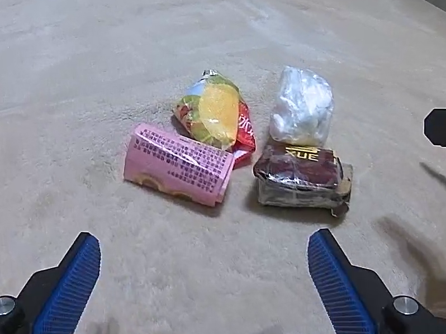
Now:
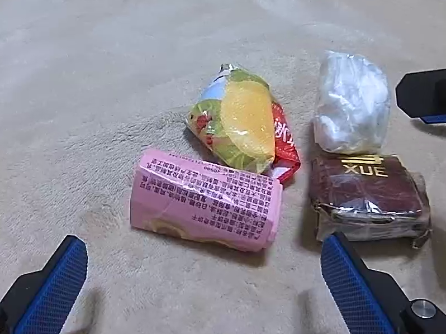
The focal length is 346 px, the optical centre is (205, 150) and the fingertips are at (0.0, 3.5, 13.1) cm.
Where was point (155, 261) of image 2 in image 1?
[138, 204]
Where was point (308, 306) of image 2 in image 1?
[246, 250]
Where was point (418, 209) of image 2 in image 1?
[335, 183]
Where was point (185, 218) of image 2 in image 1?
[163, 172]
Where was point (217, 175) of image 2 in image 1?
[188, 145]
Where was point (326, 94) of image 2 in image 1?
[278, 97]
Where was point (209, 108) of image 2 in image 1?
[191, 101]
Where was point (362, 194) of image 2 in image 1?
[293, 169]
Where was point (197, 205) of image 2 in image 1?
[171, 163]
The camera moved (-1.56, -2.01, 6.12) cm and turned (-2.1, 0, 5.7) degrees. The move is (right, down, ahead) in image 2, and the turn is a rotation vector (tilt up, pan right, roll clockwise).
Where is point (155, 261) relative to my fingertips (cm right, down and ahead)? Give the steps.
Match in image 1: (138, 204)
Lens distortion: small
Without the rotation = (138, 204) rotated by (2.1, 0, -5.7) degrees = (143, 197)
Shift in y = 197 - 261 = -64 px
Pixels from centre = 197 - 150 = 47 px
Depth = (focal length * move down - pixels from centre * move ahead) / shift = (346 * (-2.01) - 47 * 6.12) / (-64) = (-695.46 - 287.64) / (-64) = -983.1 / (-64) = 15.4 cm
Right of the camera: about -2.3 cm
Down from the camera: about 5.2 cm
From the fingertips = (right, down, depth) - fingertips = (-2.3, 5.2, 15.4) - (0.0, 3.5, 13.1) = (-2.3, 1.7, 2.3) cm
Between the fingers? no
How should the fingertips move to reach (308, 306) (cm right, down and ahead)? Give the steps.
Match in image 1: (246, 250)
Lens distortion: too large to triangulate
Depth: about 13.2 cm
Right of the camera: about 4.4 cm
Down from the camera: about 6.7 cm
From the fingertips = (right, down, depth) - fingertips = (4.4, 6.7, 13.2) - (0.0, 3.5, 13.1) = (4.4, 3.2, 0.1) cm
Between the fingers? no
